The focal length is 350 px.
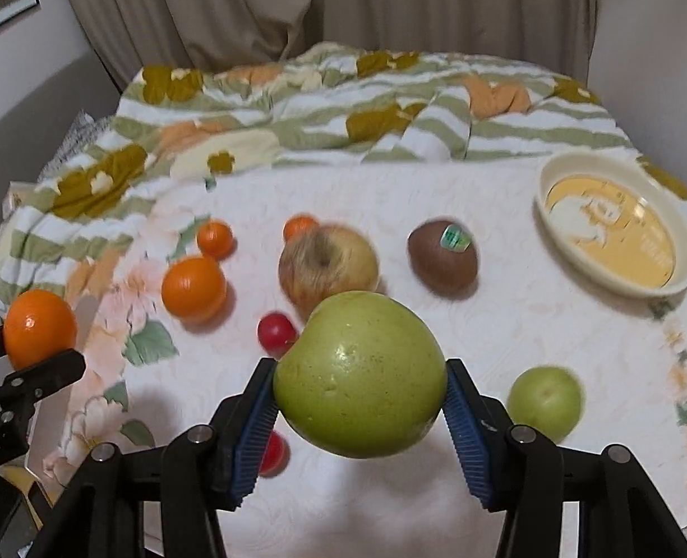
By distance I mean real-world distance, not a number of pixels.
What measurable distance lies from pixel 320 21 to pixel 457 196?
124.1 centimetres

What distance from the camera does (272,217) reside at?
1.163 ft

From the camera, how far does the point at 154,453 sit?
71 millimetres

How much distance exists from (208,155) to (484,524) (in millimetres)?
842

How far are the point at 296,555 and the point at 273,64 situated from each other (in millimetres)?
1413

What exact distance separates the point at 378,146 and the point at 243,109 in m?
0.503

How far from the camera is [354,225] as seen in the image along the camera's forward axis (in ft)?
1.078

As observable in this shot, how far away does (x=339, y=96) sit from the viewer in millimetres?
888

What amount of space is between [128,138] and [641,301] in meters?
1.273

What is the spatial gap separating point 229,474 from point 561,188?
38.5cm

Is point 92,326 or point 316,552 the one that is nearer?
point 316,552

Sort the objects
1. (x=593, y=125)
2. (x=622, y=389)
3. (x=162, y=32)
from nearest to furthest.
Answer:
(x=622, y=389), (x=593, y=125), (x=162, y=32)

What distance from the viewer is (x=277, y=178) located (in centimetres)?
39.6

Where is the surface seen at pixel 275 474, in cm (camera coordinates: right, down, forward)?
(-4.8, 13.3, 20.5)

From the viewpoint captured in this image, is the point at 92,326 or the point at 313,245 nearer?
the point at 313,245

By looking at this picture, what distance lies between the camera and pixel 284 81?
3.105 feet

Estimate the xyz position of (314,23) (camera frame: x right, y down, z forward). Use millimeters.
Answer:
(-128, -1027, 1107)

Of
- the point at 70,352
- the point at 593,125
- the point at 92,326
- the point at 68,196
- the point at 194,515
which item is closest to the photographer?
the point at 194,515

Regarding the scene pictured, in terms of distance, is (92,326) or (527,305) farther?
(92,326)

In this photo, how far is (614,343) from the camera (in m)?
0.213

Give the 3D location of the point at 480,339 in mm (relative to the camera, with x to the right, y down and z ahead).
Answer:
(103, 45, 241)

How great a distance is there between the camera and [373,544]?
0.549 ft

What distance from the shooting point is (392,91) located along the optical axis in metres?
0.852
